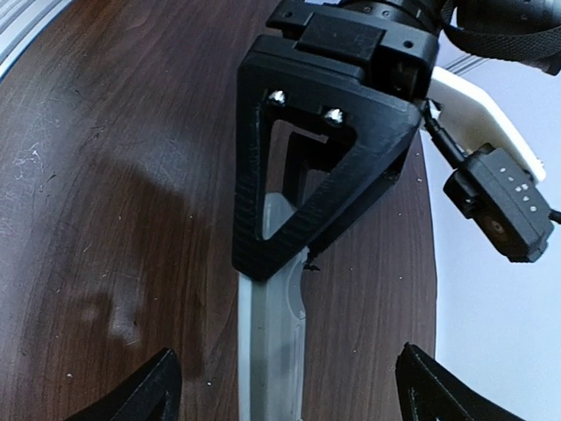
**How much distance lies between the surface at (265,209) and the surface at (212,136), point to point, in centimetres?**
Roughly 21.5 centimetres.

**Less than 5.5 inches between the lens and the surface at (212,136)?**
No.

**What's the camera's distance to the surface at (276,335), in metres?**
Roughly 0.105 metres.

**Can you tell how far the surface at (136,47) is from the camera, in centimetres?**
Roughly 26.9 centimetres.

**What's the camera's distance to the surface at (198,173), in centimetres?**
Roughly 28.0 centimetres.

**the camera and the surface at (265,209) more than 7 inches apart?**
No.

